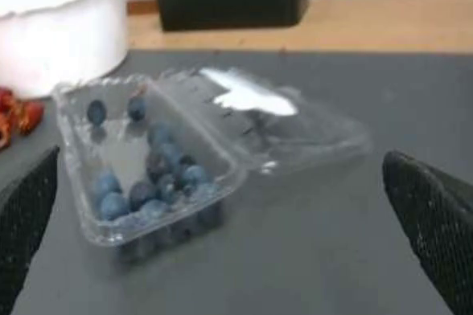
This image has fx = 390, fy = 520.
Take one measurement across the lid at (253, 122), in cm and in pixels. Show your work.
True size ≈ 17.5 cm
Opposite edges: (161, 90), (350, 156)
Apparent size = √((350 - 161)² + (156 - 90)²) = 200 px
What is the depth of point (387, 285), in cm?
20.5
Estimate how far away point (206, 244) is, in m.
0.251
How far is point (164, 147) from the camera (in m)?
0.306
